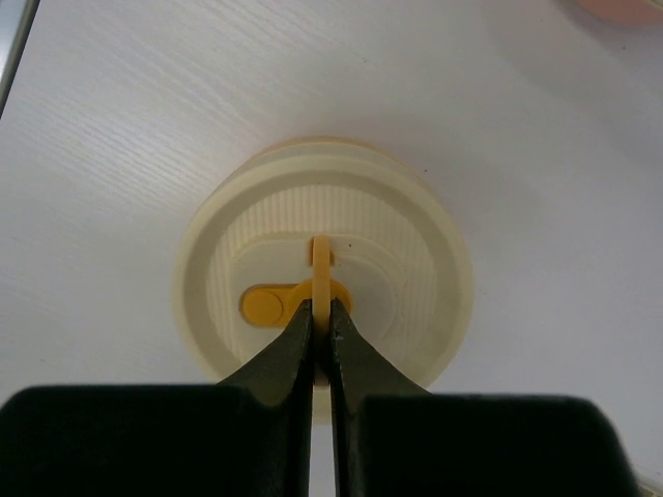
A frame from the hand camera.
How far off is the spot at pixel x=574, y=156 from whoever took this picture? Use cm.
Around 20.7 centimetres.
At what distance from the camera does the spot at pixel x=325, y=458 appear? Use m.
Approximately 0.279 metres.
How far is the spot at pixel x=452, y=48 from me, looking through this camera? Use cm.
18.5 centimetres, roughly.
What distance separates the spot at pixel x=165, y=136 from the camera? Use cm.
Its depth is about 19.3 centimetres.
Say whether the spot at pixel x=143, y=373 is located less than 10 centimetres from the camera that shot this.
no
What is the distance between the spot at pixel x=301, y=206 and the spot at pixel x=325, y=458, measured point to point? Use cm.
About 20.7 centimetres.
